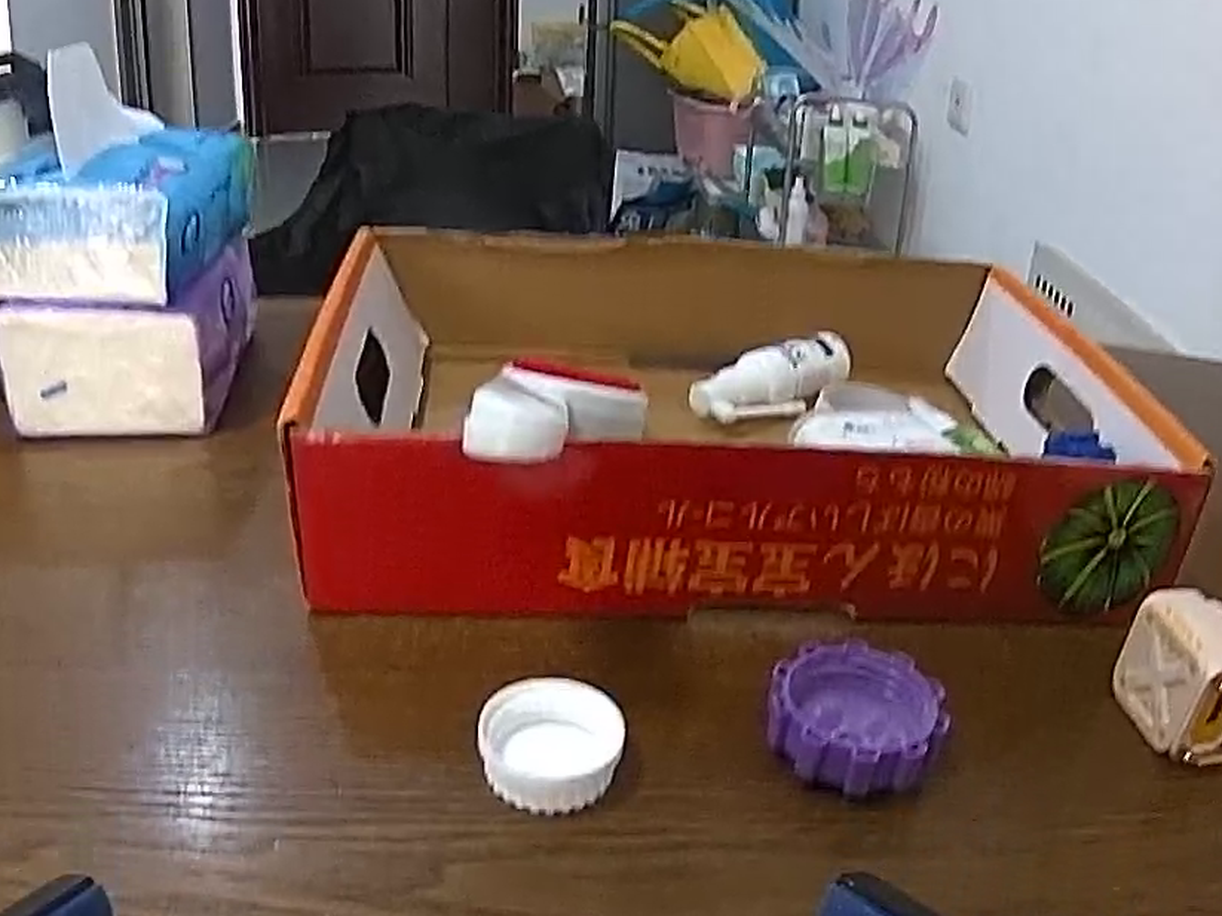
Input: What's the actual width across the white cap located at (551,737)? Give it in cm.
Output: 4.0
